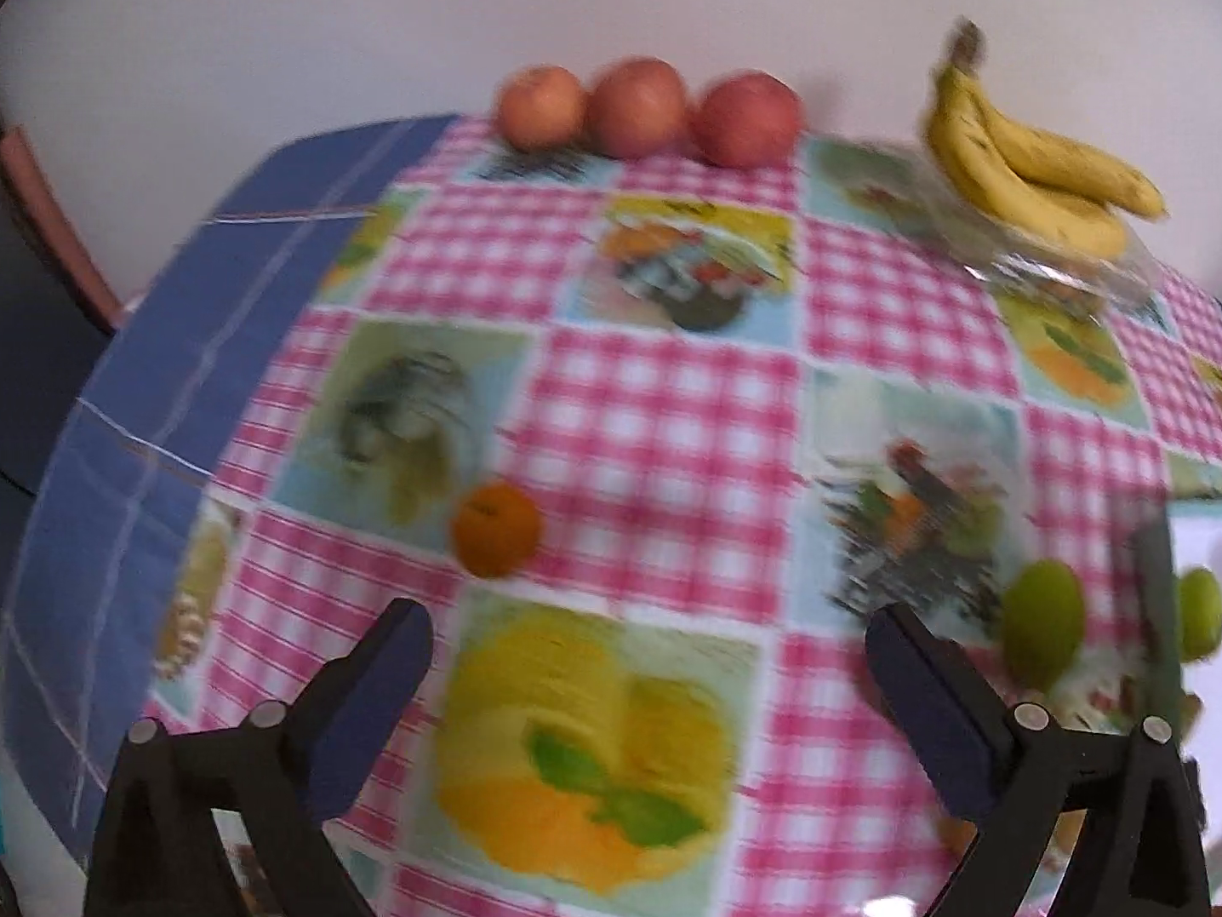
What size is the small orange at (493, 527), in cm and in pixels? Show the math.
Physical size ≈ 3.1 cm
Opposite edges: (466, 496), (523, 563)
Apparent size = sqrt((523 - 466)^2 + (563 - 496)^2) = 88 px
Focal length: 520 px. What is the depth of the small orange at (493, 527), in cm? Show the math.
Depth = focal length * physical size / apparent size = 520 * 3.1 / 88 = 18.3 cm
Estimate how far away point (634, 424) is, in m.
0.224
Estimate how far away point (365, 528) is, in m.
0.204
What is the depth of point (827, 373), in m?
0.231
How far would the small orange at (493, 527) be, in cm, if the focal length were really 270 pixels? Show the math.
Depth = focal length * physical size / apparent size = 270 * 3.1 / 88 = 9.5 cm
